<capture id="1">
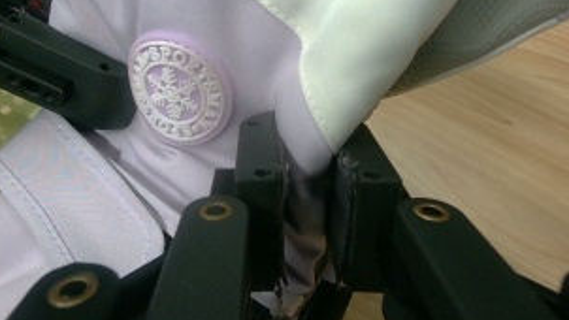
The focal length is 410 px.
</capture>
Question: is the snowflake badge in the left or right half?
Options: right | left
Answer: left

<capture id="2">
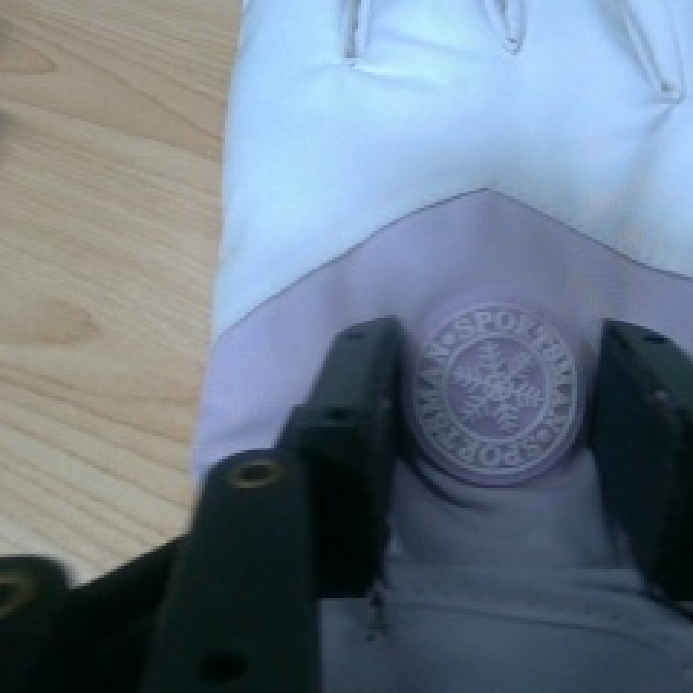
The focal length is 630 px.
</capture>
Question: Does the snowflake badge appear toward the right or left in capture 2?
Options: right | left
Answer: right

